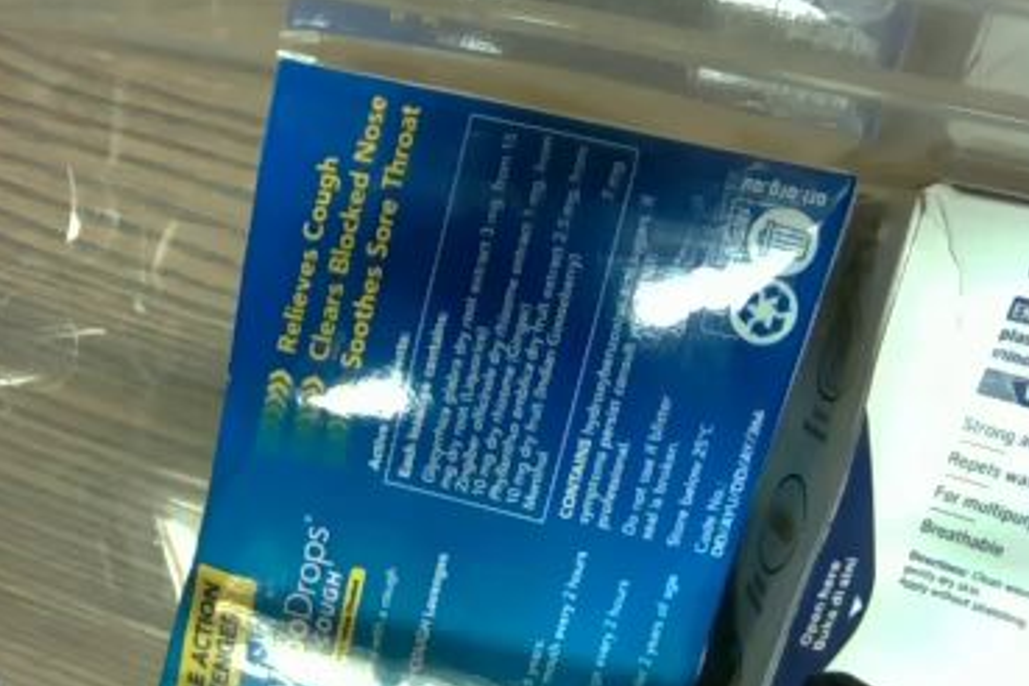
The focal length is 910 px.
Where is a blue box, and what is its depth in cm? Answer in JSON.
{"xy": [536, 274], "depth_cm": 12.7}
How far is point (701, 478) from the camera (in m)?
0.13
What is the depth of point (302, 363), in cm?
13.5
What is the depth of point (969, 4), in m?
0.14
